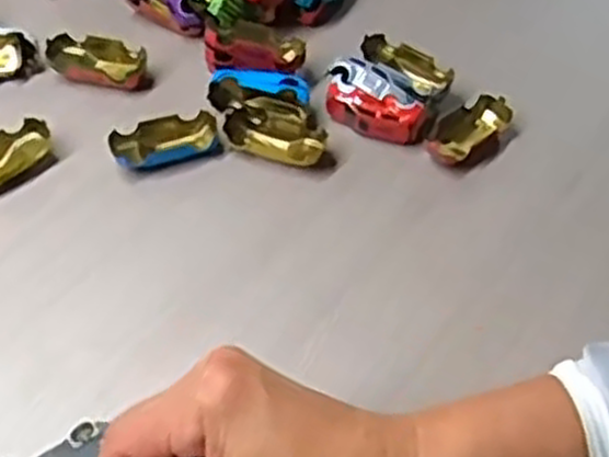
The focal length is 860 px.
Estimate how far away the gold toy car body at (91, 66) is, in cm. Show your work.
Edges: (44, 51), (148, 69)
Real size ≈ 7.1 cm
Size in the image = sqrt((148 - 44)^2 + (69 - 51)^2) = 106 px
Distance from the camera = focal length * real size / size in the image = 860 * 7.1 / 106 = 57.6 cm
